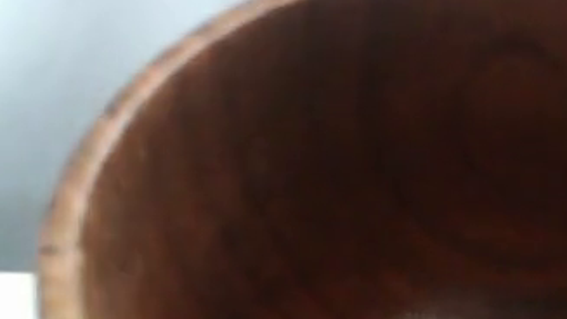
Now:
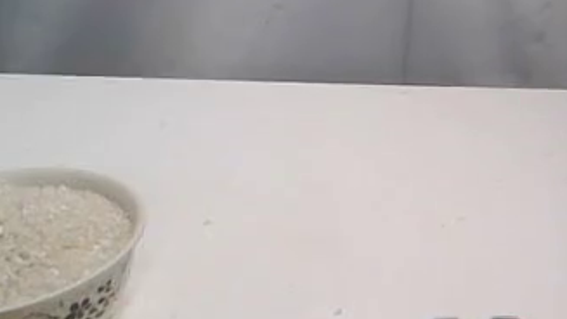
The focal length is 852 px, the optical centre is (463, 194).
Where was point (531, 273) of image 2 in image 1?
out of view
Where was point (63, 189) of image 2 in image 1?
out of view
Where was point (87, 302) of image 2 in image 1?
out of view
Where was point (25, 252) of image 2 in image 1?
out of view
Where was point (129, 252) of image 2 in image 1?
out of view
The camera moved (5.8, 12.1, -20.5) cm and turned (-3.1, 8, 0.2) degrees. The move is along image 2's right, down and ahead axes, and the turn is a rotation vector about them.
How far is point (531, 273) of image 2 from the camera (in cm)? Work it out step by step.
Same point in image 1: out of view, so can't triangulate
Depth by eye ≈ 47.2 cm
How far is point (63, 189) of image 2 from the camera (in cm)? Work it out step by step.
Same point in image 1: out of view, so can't triangulate
Depth by eye ≈ 43.9 cm
